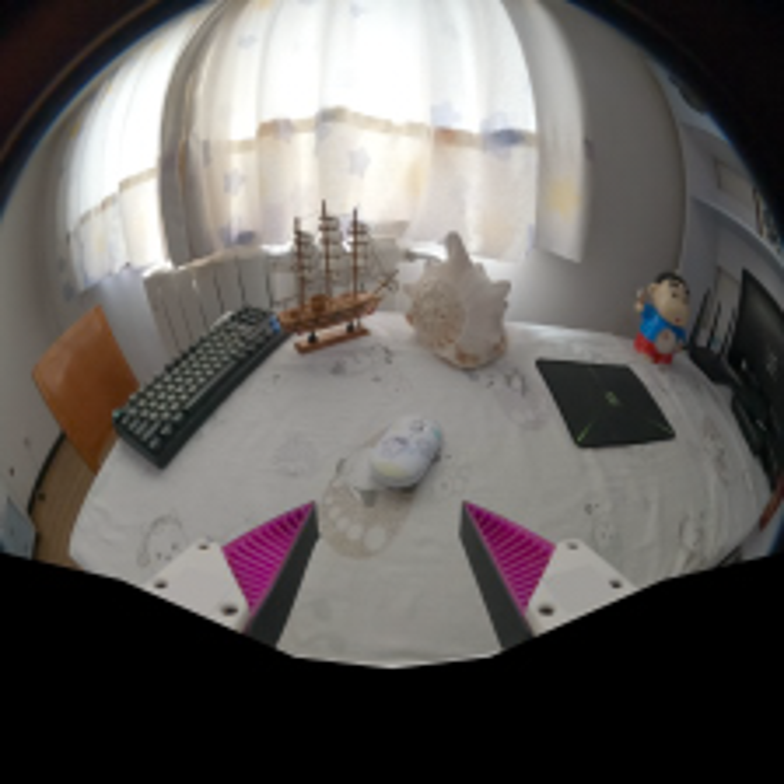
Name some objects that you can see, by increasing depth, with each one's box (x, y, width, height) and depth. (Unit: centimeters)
white computer mouse: [371, 416, 70, 70], 30.9 cm
black keyboard: [112, 308, 175, 161], 32.9 cm
black mouse pad: [536, 360, 140, 88], 40.5 cm
wooden model ship: [276, 203, 120, 151], 43.6 cm
large white seashell: [402, 231, 109, 137], 45.1 cm
white radiator: [144, 238, 276, 119], 76.1 cm

